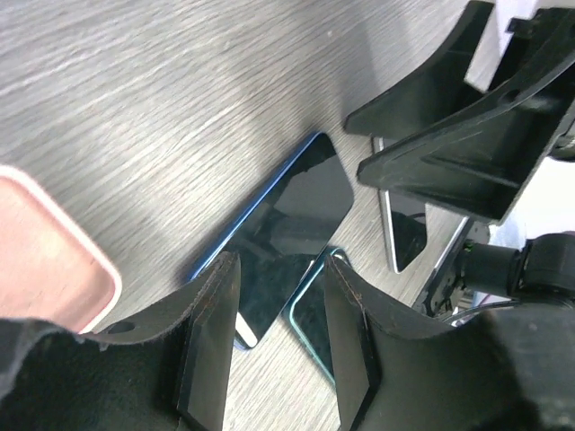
[request] closer to camera: point <516, 255> or point <317, 287>?
A. point <516, 255>
B. point <317, 287>
[reply] B
[request] Between point <317, 287> and point <516, 255>, how far is it?
A. 0.460 metres
B. 0.721 metres
C. 0.293 metres
D. 1.129 metres
[reply] C
[request] Can you tell how far point <401, 259> is from the camera?
A. 0.855 metres
B. 0.344 metres
C. 0.218 metres
D. 0.542 metres
[reply] B
[request] Depth estimate for point <101, 373>, please.
A. 0.082 metres
B. 0.024 metres
C. 0.044 metres
[reply] C
